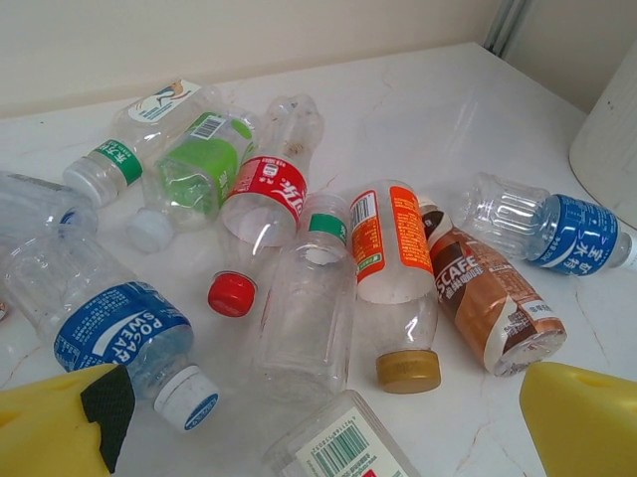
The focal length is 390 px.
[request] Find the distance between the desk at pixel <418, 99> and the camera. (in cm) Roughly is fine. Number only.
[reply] 53
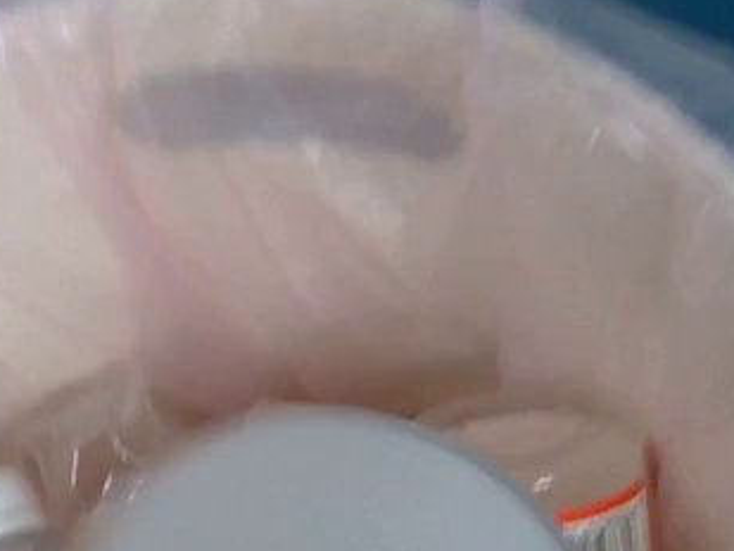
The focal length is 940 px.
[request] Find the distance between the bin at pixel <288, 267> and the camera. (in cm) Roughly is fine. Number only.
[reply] 28
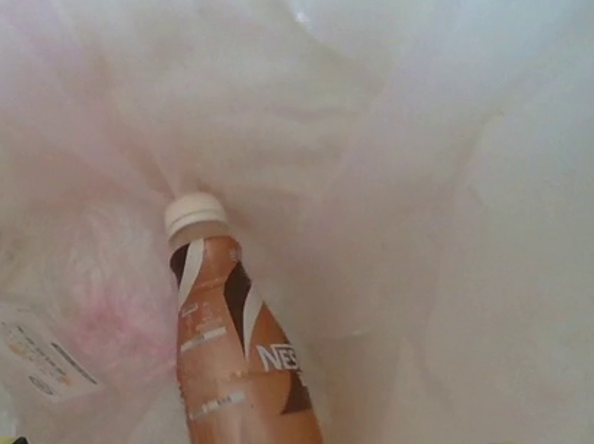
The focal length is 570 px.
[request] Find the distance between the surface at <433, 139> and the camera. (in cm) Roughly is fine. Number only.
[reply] 33
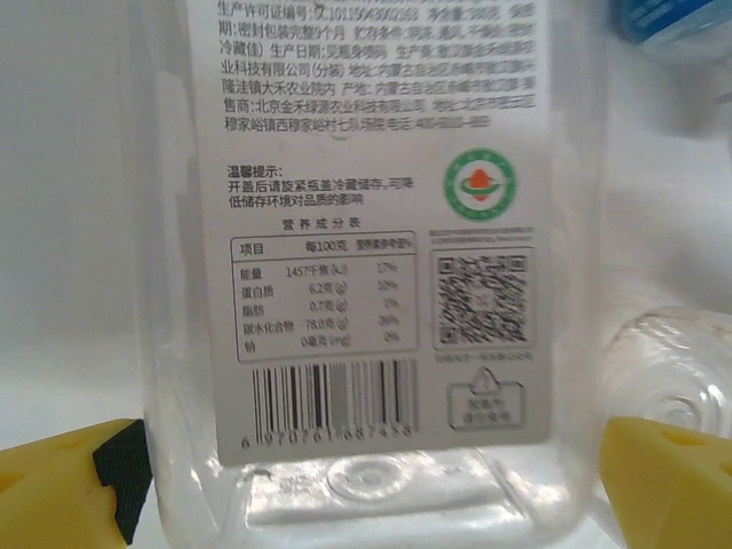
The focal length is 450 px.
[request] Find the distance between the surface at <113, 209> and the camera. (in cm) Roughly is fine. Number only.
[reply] 12
